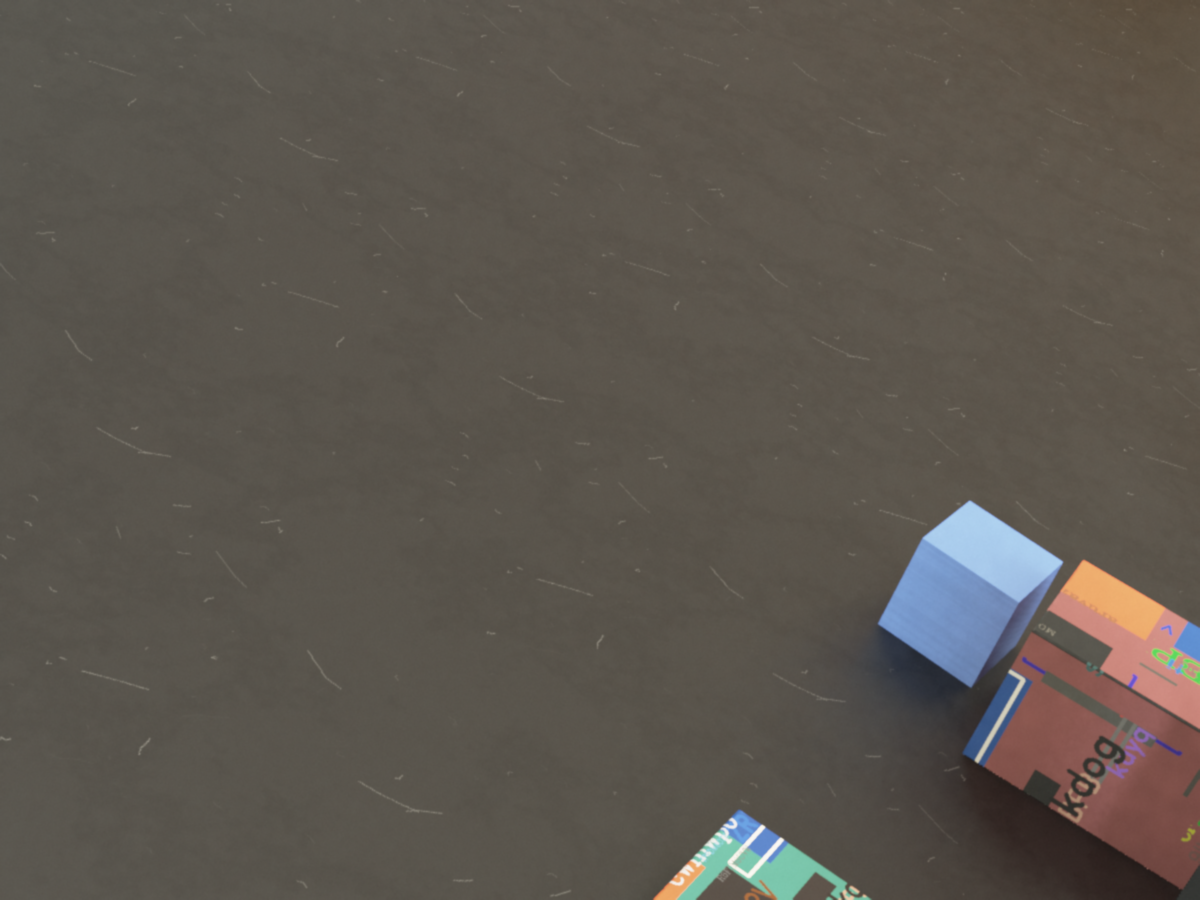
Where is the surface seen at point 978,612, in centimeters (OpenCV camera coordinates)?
(16.8, 7.2, 101.8)

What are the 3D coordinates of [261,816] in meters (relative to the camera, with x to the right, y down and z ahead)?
(-0.121, 0.131, 0.819)

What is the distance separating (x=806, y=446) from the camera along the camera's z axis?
1155 mm

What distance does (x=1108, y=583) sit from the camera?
100.1cm

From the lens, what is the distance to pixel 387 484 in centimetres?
100.9

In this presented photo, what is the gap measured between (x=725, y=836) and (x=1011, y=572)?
0.233 meters

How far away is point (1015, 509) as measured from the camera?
117.4 cm

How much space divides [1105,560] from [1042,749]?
217mm

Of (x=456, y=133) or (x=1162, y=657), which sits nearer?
(x=1162, y=657)

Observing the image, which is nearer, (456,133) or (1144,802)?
(1144,802)

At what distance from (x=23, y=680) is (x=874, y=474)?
0.479 metres

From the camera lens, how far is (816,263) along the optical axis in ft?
4.352

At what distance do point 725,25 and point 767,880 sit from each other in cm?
85.9

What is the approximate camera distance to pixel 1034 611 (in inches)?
41.71

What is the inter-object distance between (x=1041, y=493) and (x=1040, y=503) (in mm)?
10

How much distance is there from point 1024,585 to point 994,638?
0.089 ft

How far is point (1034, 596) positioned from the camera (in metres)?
1.033

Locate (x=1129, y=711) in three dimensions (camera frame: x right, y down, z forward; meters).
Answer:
(0.218, 0.108, 0.944)

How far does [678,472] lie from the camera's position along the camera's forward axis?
3.595 feet

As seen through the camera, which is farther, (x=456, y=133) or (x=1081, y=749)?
(x=456, y=133)

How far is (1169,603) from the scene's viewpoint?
1.150 metres
